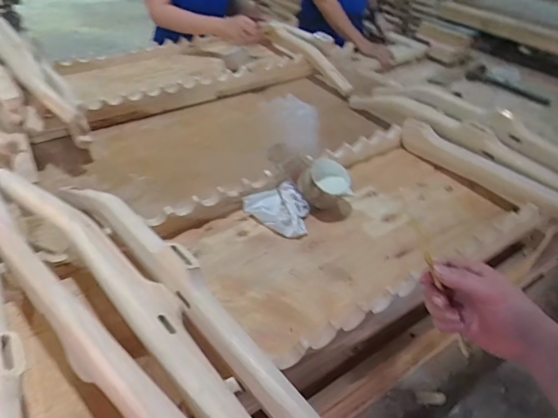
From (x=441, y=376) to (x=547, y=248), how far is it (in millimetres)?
382

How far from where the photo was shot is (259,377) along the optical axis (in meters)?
0.432

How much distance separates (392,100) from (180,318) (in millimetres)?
719

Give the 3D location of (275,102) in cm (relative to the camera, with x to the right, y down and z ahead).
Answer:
(-1.1, -31.4, 117.5)

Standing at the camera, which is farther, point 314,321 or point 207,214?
point 207,214

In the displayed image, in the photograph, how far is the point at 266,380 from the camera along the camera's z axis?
1.405 feet

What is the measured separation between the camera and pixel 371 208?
76.1cm

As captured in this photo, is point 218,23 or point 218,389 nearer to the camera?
point 218,389

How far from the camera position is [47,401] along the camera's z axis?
47.8 centimetres

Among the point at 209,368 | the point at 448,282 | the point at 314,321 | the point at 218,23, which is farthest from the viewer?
the point at 218,23

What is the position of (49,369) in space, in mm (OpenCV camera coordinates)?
(-291, 203, 508)

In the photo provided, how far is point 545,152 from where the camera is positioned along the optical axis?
0.770 metres

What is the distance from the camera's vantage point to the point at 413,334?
66.4 cm

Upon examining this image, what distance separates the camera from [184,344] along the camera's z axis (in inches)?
18.07

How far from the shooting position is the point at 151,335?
46.5cm

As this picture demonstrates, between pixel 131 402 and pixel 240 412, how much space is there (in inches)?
4.29

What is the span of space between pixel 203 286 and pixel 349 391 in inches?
12.20

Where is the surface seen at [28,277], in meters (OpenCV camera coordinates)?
(-0.333, 0.091, 0.531)

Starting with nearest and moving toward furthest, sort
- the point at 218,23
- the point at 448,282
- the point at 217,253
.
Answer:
the point at 448,282 < the point at 217,253 < the point at 218,23

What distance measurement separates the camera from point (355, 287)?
61.4 cm

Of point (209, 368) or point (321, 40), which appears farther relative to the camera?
point (321, 40)

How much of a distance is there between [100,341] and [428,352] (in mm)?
520

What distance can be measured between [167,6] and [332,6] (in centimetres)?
63.9
